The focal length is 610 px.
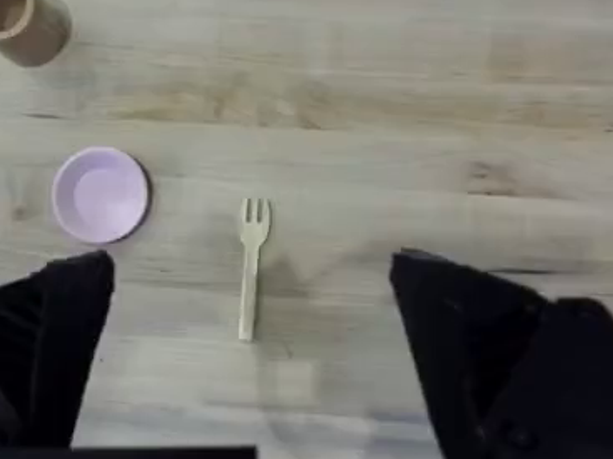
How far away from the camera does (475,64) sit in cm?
50.4

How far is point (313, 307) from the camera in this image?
486 mm

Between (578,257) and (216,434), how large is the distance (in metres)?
0.312

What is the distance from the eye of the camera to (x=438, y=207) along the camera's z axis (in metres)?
0.493

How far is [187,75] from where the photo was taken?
0.502 meters

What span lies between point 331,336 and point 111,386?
0.181 metres

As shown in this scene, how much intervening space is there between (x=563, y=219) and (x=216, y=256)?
0.892 ft

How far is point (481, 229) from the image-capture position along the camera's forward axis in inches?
19.37

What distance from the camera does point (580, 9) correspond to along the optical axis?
1.670 feet

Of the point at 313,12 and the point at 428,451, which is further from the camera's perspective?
the point at 313,12

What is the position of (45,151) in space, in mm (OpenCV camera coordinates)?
(-219, -66, 495)

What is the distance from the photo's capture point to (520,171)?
0.497m

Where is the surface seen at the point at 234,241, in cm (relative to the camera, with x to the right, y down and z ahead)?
(-5.8, 0.9, 49.0)

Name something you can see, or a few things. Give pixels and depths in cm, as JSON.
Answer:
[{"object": "cup", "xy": [15, 15], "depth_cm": 47.6}, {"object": "pink plate", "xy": [102, 196], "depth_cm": 48.7}, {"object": "small pale wooden fork", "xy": [253, 266], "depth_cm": 48.6}]

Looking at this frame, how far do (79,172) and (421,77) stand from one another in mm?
290

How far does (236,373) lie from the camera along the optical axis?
0.480m
